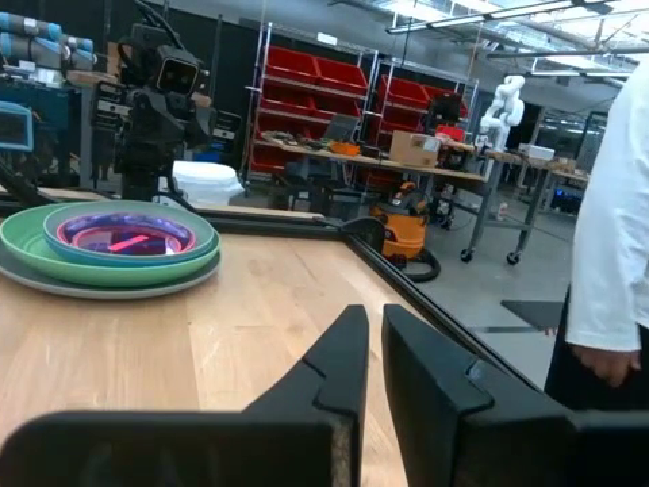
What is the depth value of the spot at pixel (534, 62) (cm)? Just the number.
520

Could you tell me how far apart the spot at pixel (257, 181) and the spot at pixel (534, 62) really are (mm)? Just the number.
3709

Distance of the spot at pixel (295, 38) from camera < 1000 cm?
Yes

